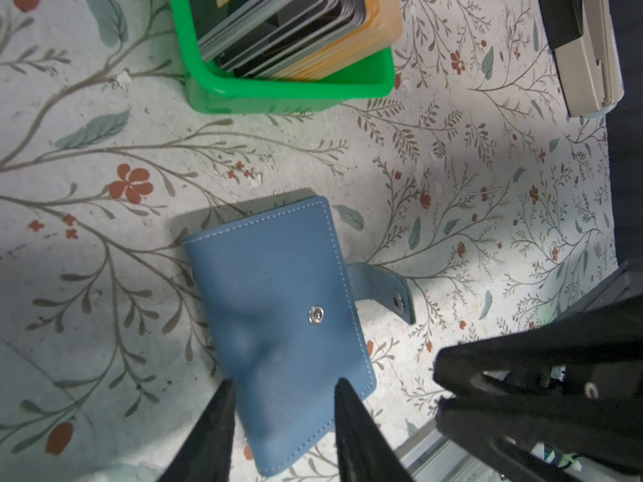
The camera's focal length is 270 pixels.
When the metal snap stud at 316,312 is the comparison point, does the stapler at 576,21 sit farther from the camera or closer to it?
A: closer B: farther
B
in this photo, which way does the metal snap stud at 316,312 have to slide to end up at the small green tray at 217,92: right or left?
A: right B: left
B
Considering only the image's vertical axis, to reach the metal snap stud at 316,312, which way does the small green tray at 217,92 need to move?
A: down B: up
A
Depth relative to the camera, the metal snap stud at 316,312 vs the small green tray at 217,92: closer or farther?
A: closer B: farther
B
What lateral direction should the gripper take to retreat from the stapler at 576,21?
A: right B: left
B
